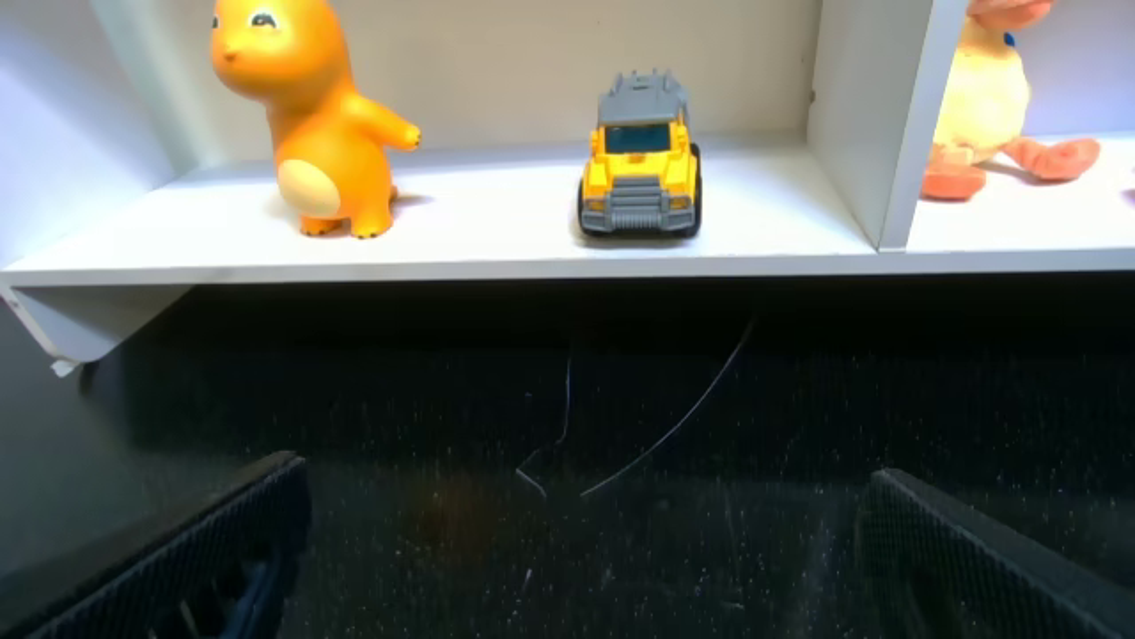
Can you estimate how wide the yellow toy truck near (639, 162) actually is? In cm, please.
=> 5.4 cm, roughly.
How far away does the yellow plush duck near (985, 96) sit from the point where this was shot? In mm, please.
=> Depth: 310 mm.
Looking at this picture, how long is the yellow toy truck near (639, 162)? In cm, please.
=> Maybe 8.1 cm.
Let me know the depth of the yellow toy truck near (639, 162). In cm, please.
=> It's roughly 28.7 cm from the lens.
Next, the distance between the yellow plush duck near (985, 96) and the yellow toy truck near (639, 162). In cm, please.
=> That's roughly 19.8 cm.
